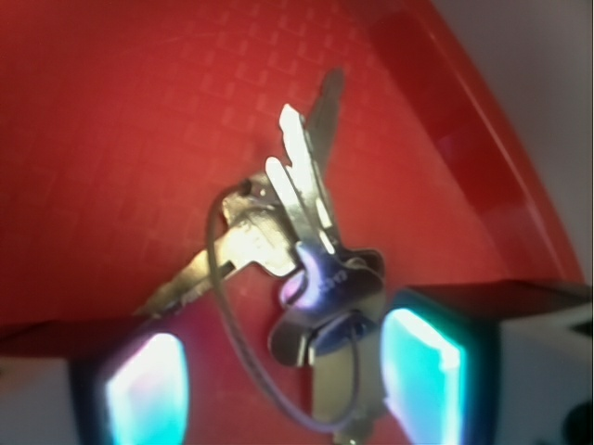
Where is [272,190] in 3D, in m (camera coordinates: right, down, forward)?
(-0.002, -0.009, 0.079)

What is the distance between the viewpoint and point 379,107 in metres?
0.101

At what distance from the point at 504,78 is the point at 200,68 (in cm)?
9.5

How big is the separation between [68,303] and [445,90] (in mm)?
122

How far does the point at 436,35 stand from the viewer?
0.093 meters

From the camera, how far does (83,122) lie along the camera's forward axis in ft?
0.237

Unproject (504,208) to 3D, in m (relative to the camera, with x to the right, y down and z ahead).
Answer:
(0.075, -0.006, 0.099)

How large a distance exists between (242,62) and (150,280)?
66 millimetres

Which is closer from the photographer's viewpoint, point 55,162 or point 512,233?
point 55,162

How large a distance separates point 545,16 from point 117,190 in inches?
5.04

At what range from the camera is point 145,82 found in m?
0.079

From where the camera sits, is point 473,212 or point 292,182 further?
point 473,212

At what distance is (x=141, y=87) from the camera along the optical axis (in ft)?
0.256

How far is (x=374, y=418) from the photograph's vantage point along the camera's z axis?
0.078 metres

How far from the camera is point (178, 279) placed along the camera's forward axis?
2.83 inches

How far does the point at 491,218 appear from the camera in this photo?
103mm

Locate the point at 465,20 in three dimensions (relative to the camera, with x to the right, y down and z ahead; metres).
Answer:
(0.059, -0.067, 0.092)

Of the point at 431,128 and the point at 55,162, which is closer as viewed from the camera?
the point at 55,162

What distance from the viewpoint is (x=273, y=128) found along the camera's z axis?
8.8cm

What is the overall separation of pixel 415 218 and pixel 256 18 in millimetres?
81
